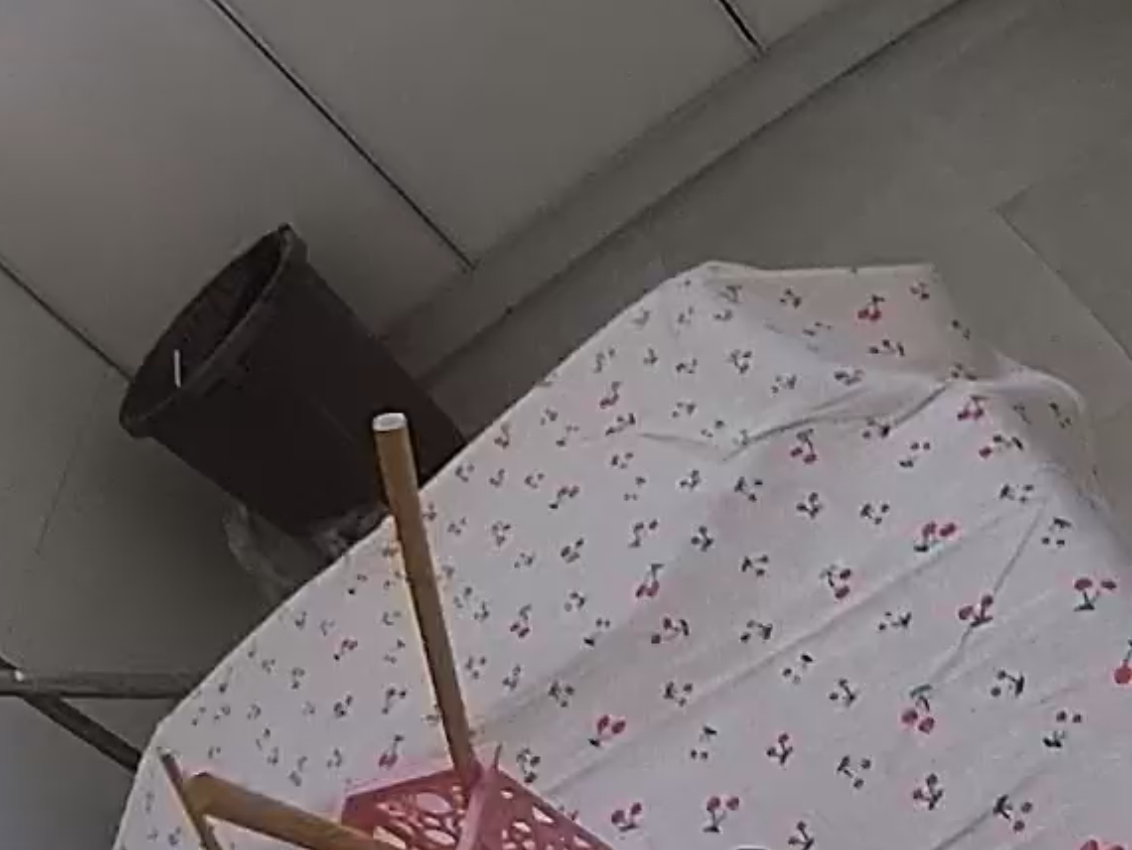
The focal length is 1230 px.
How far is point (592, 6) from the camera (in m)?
1.179
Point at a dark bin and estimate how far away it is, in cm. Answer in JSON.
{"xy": [271, 382], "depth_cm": 108.9}
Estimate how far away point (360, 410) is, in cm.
116.6
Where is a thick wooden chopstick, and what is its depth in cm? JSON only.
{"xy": [435, 642], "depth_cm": 33.0}
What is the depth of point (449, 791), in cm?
38.0
